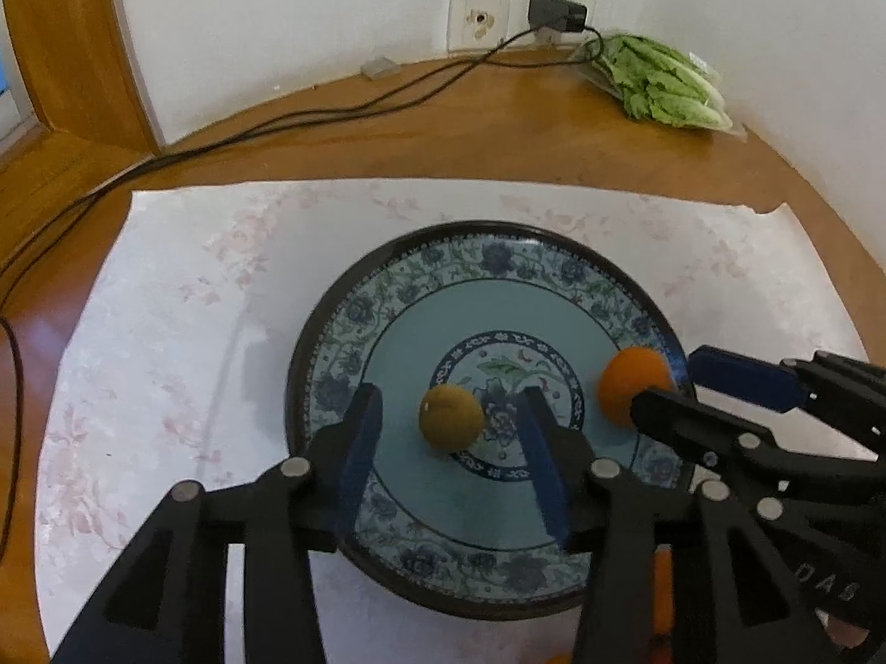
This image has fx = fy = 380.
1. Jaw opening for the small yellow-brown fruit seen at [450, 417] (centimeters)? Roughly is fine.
Approx. 2 centimeters.
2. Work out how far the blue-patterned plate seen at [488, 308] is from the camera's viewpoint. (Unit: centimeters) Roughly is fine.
Approx. 18 centimeters.
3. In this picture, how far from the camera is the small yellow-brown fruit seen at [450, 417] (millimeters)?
Approx. 130 millimeters.
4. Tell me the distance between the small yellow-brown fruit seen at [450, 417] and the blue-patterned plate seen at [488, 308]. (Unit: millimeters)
Approx. 64 millimeters.
